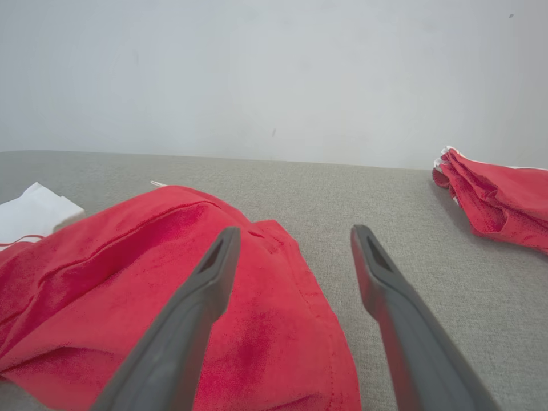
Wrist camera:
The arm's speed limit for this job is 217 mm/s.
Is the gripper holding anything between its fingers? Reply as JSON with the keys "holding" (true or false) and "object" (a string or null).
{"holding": false, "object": null}
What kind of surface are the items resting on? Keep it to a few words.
A flat grey surface
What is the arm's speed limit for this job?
The arm's speed limit for this job is 217 mm/s.
I need to know which is nearer the camera, the red cloth at column 534, row 210 or the garment at column 139, row 297. Answer in a sentence.
I'd say the garment.
If you measured straight from point column 153, row 230 to the red cloth at column 534, row 210 with a ruler, what would you get (cm)? Tell me briefly.
Around 29.0 cm.
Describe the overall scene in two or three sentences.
Two dark gripper fingers reach in from the bottom of the view, with a large piece of red fabric on the left and another red piece at the right edge. A white item is partly visible at the left edge. A plain pale wall fills the background.
Determine whether point column 389, row 177 is located at a distance greater than 20 cm from the camera.
Yes
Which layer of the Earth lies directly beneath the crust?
The mantle
